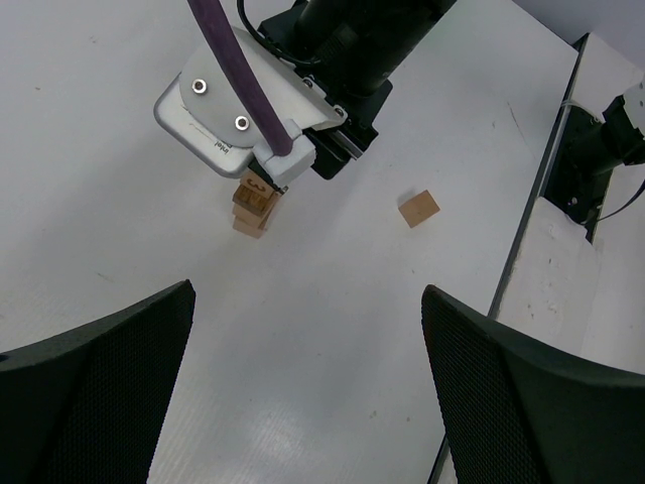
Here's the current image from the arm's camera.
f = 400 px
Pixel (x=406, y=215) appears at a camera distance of 47.5cm.
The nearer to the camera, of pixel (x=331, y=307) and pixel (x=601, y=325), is pixel (x=331, y=307).
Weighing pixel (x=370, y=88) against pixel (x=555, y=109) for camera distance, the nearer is pixel (x=370, y=88).
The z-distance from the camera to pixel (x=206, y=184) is 42.1cm.
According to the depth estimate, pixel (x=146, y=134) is 41.7cm from the camera.
